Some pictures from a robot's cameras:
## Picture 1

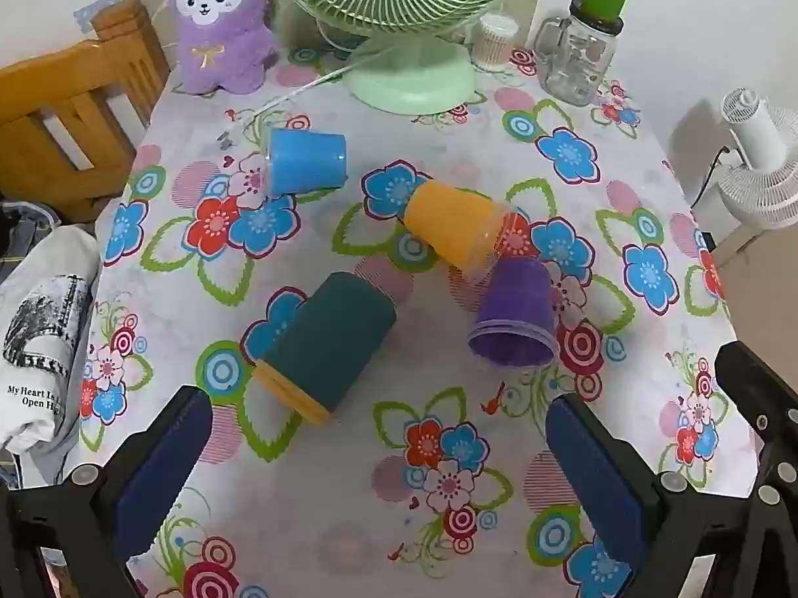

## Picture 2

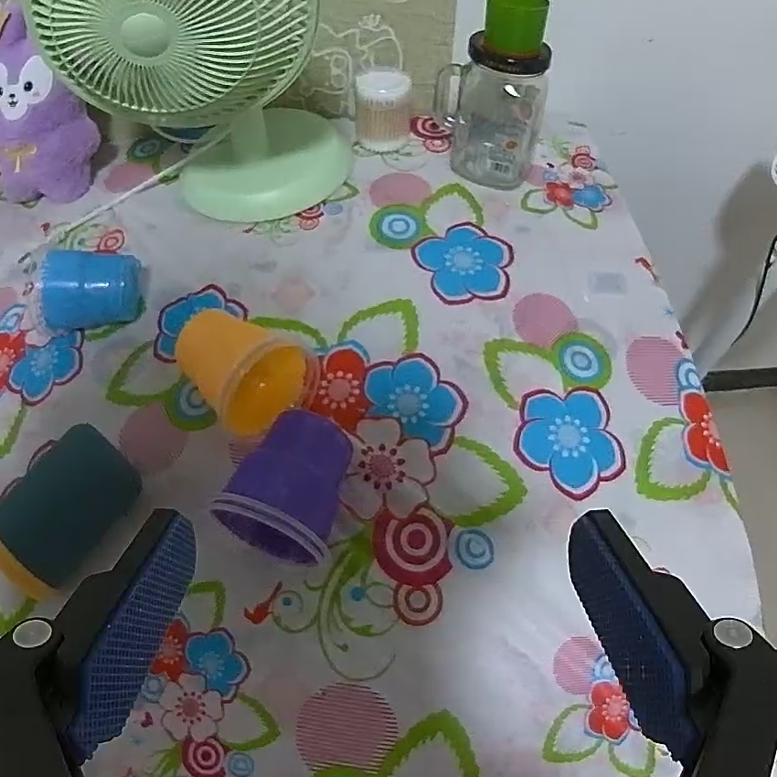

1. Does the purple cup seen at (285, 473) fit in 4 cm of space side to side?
No.
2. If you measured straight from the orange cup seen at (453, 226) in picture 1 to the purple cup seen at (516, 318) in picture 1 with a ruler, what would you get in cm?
~9.3 cm.
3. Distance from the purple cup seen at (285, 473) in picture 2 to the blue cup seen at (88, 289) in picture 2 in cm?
~23.2 cm.
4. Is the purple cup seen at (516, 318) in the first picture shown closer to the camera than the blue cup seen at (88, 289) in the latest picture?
Yes.
